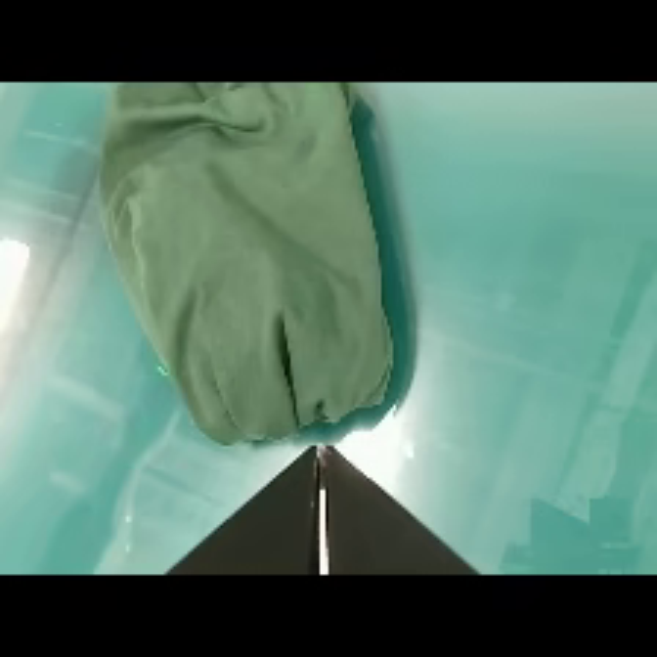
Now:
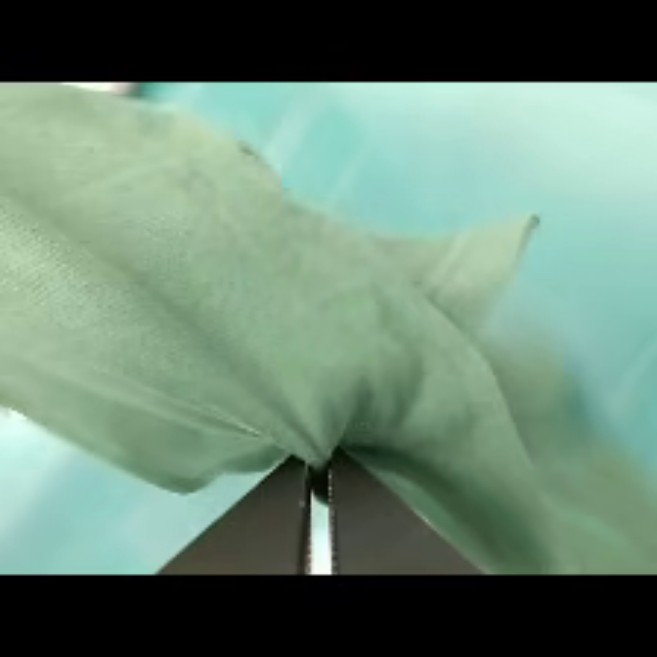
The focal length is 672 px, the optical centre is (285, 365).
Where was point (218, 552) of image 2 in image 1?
on the gripper
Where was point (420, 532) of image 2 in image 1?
on the gripper
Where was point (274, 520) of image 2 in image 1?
on the gripper
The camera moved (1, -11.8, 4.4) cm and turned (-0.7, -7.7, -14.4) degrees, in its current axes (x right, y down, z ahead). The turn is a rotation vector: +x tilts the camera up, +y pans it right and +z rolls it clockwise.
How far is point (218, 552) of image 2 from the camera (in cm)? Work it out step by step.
Match in image 1: it moves with the camera, so can't triangulate
Depth ≈ 11.1 cm
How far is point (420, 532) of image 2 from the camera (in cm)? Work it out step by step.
Match in image 1: it moves with the camera, so can't triangulate
Depth ≈ 12.0 cm
